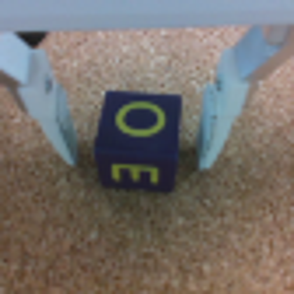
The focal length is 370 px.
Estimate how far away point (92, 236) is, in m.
0.17
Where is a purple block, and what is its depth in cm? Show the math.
Location: (138, 141)
Edges: (134, 185), (140, 95)
Apparent size = √((140 − 134)² + (185 − 95)²) = 90 px
Actual size ≈ 4.2 cm
Distance = focal length × actual size / apparent size = 370 × 4.2 / 90 = 17.3 cm
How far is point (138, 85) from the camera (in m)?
0.22
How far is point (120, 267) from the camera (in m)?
0.16
